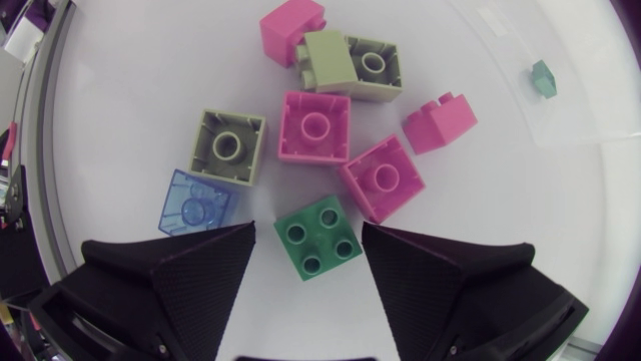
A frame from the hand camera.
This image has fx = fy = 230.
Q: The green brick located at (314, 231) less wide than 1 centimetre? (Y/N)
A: N
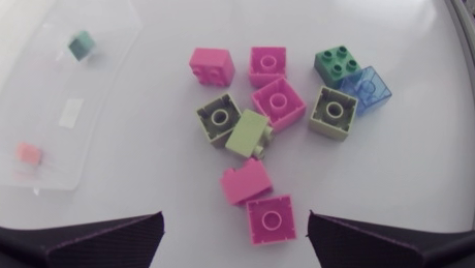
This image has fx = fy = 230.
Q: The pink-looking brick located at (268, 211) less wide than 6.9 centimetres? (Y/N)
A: Y
